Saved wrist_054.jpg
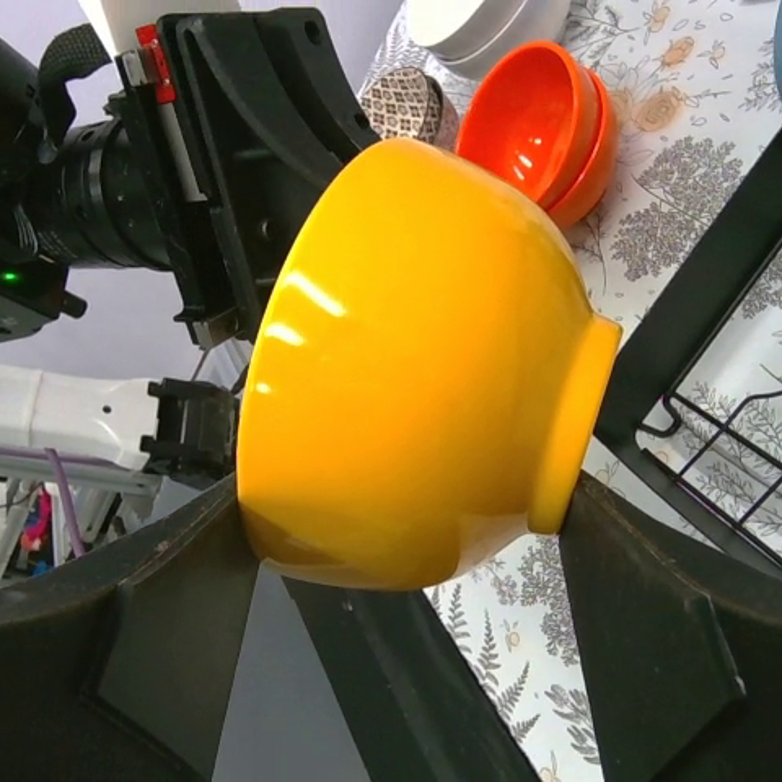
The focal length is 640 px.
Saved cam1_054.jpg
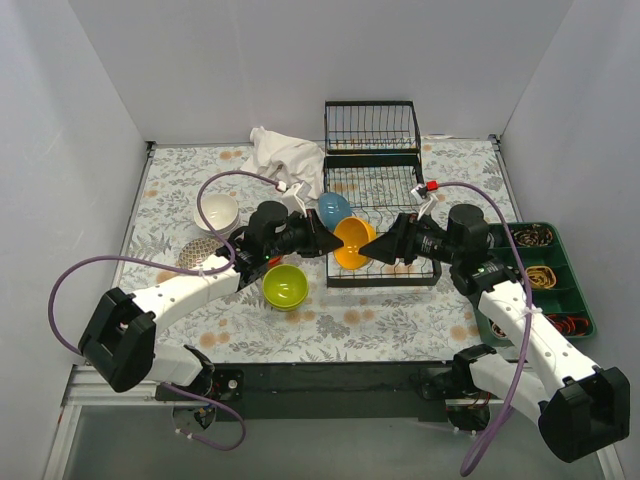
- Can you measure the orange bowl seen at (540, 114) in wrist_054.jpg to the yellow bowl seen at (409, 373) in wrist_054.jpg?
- Approx. 13.9 in.
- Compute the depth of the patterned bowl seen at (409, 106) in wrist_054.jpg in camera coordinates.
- Approx. 19.5 in.
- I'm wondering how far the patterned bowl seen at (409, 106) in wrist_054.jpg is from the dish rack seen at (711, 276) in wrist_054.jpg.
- Approx. 12.0 in.
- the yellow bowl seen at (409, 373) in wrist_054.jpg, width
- Approx. 2.5 in.
